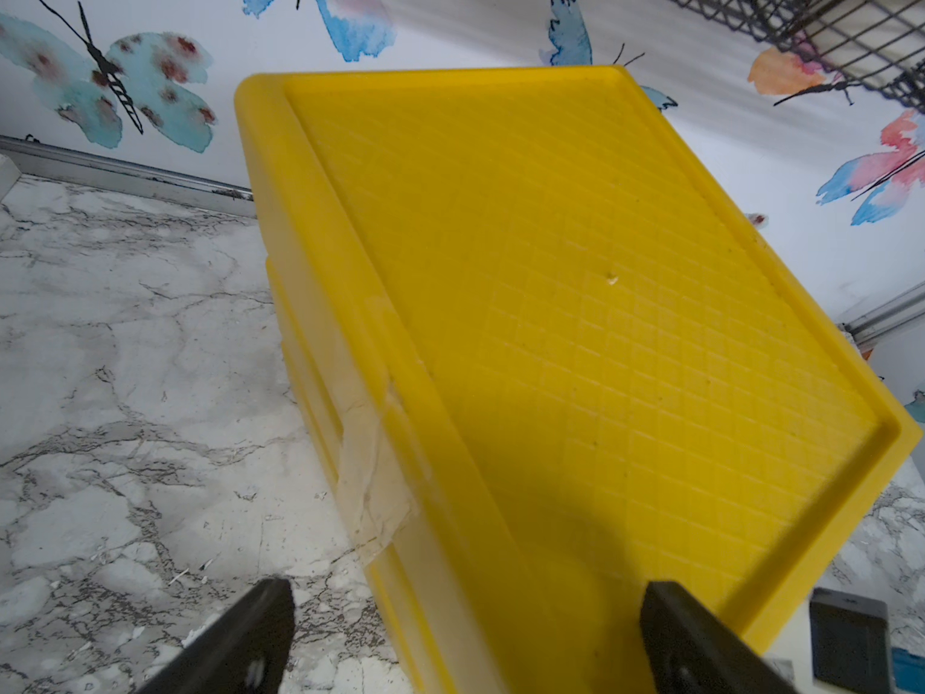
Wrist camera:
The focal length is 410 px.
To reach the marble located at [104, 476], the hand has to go left.
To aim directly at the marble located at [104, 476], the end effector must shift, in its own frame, down.
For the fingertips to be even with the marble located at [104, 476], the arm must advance 5.5 inches.
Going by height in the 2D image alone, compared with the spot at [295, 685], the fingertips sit higher.
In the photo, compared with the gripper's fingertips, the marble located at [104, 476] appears higher.
